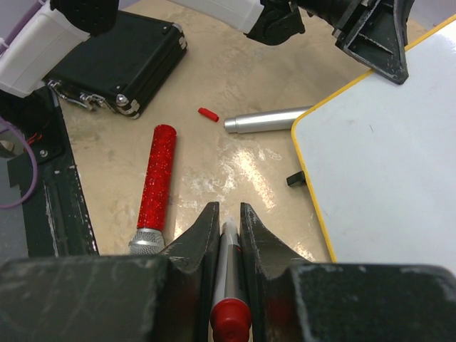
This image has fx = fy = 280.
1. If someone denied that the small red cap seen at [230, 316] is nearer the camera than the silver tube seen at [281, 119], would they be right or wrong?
Wrong
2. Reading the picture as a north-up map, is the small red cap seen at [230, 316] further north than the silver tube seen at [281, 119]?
No
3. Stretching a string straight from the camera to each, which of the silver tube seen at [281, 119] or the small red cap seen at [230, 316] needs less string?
The small red cap
